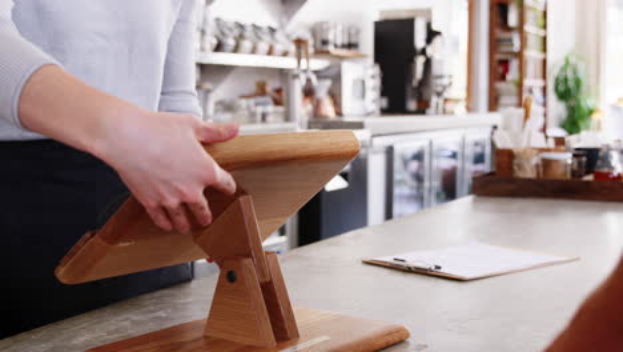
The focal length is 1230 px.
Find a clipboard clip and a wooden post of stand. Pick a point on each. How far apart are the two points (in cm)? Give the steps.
Clipboard clip: at (415, 266), depth ≈ 194.2 cm
Wooden post of stand: at (245, 282), depth ≈ 139.8 cm
Offset in the image plane ≈ 24.0 cm
Depth offset = 194.2 - 139.8 = 54.4 cm
Total distance = √(offset in the image plane² + depth offset²) = √(24.0² + 54.4²) = 59.5 cm
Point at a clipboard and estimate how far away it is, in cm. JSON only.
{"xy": [469, 260], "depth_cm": 201.8}
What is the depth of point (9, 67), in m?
1.289
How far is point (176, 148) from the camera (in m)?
1.236
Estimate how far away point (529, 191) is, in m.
2.913
